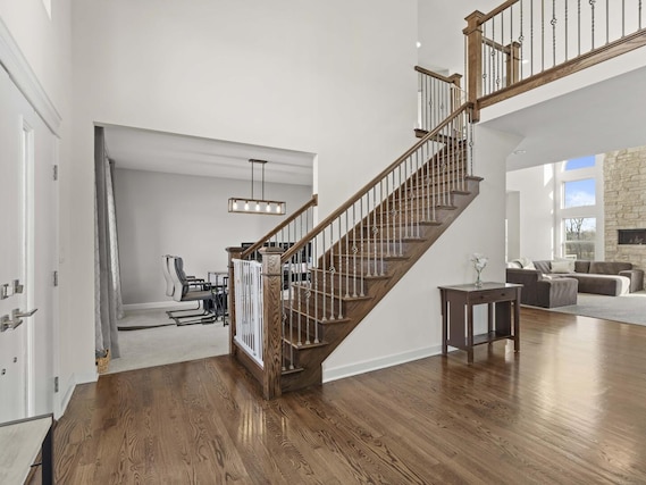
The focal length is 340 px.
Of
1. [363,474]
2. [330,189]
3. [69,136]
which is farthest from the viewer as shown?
[330,189]

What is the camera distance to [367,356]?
3.35 m

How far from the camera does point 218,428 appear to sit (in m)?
2.29

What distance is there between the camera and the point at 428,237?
3.69 meters

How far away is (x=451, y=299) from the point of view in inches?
147

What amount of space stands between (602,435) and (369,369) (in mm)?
1757

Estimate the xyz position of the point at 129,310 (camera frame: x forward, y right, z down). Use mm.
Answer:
(6563, -3779, 1332)

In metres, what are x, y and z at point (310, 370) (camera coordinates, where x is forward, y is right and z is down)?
(2.97, -0.11, 1.13)

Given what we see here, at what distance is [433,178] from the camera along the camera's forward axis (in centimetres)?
455

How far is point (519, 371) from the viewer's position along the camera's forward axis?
331cm

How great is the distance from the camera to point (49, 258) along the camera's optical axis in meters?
2.42

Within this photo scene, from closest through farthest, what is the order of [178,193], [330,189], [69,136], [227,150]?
[69,136], [330,189], [227,150], [178,193]

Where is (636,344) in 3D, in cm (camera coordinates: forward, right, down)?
(420, 383, 125)

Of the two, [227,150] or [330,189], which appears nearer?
[330,189]

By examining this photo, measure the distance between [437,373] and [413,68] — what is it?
4.21 metres

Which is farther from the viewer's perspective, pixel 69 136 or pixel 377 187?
pixel 377 187

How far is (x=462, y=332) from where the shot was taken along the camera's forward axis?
365cm

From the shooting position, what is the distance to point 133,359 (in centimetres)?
368

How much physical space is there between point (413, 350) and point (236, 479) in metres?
2.36

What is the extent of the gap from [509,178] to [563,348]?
8.21 metres

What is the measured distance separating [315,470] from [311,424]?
49 cm

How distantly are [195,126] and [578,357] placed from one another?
4.79 meters

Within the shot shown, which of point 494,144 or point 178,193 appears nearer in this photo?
point 494,144
